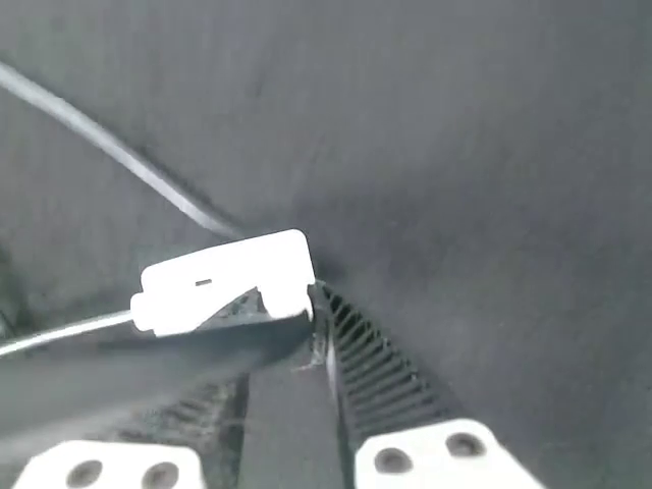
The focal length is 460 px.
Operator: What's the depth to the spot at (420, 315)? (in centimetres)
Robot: Approx. 17.7 cm
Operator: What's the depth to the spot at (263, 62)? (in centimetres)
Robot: Approx. 16.1 cm
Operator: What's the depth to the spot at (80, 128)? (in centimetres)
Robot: Approx. 16.1 cm
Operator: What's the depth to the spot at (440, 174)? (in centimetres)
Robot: Approx. 17.0 cm
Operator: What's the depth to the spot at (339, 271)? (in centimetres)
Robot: Approx. 17.3 cm
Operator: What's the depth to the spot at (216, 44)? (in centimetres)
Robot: Approx. 16.0 cm
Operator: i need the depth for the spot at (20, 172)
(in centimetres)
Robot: Approx. 16.3 cm
